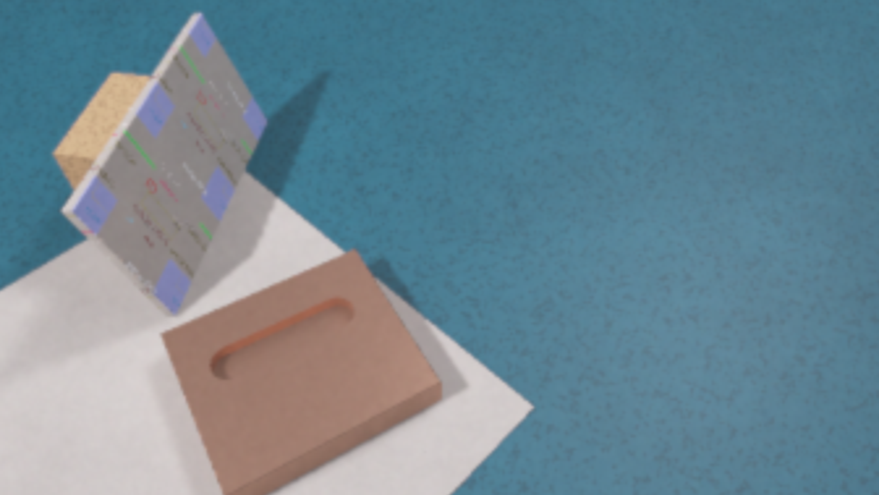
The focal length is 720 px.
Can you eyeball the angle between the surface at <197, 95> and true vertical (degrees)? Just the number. 16
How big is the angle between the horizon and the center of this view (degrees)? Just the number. 51
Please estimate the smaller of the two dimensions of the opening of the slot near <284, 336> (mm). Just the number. 17
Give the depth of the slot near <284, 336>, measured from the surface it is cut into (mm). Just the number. 6
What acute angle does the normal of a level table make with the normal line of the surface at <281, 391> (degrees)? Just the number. 0
